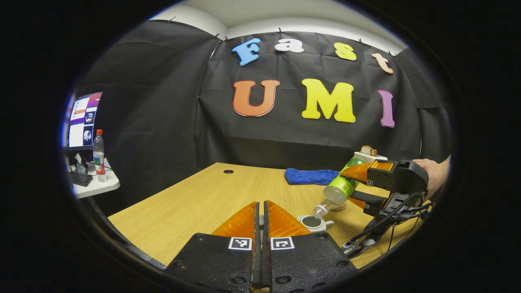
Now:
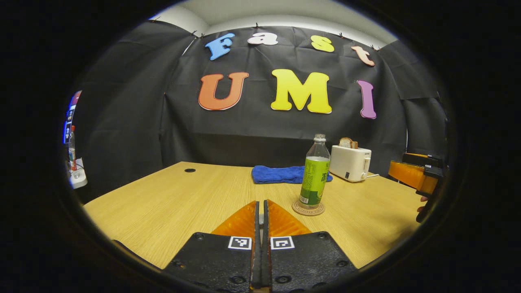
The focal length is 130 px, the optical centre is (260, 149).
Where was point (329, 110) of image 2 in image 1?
[353, 120]
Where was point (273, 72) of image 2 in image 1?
[303, 82]
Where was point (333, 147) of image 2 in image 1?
[355, 154]
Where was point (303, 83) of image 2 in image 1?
[330, 93]
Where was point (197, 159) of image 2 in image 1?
[232, 161]
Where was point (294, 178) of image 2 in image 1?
[321, 181]
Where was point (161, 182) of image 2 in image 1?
[205, 183]
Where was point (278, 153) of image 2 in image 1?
[307, 158]
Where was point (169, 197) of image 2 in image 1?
[218, 196]
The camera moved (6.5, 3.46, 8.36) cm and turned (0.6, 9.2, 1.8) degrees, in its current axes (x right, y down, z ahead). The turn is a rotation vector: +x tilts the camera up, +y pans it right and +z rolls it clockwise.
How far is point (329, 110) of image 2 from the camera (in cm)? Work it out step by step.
In image 1: (353, 120)
Lens distortion: too large to triangulate
Depth: about 64.6 cm
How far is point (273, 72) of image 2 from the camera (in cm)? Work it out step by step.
In image 1: (303, 82)
Lens distortion: too large to triangulate
Depth: about 66.0 cm
